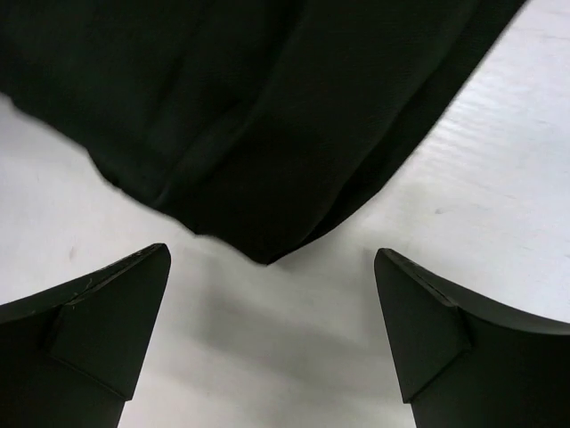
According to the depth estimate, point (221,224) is 0.163 metres from the camera.
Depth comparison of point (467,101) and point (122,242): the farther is point (122,242).
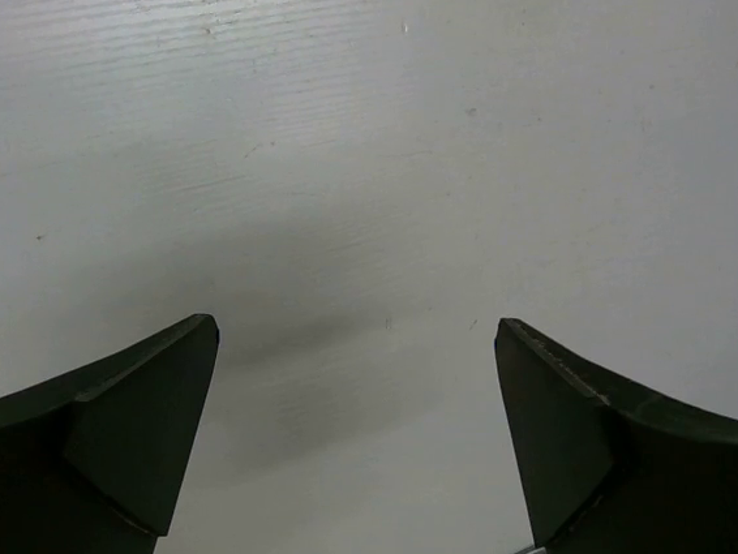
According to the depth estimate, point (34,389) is 0.092 metres from the camera.
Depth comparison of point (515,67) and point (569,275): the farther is point (569,275).
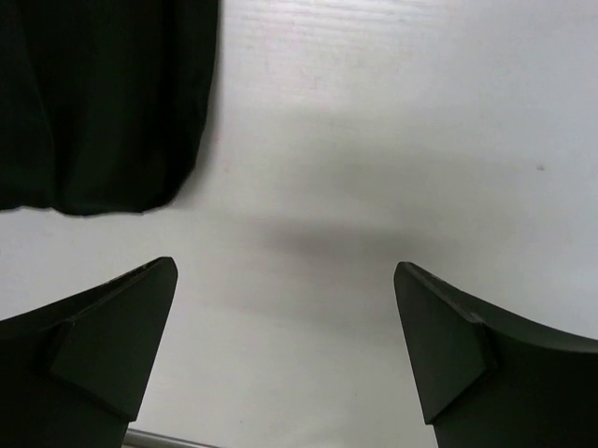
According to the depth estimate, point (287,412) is 0.323 metres from the camera.
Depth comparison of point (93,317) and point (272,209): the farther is point (272,209).
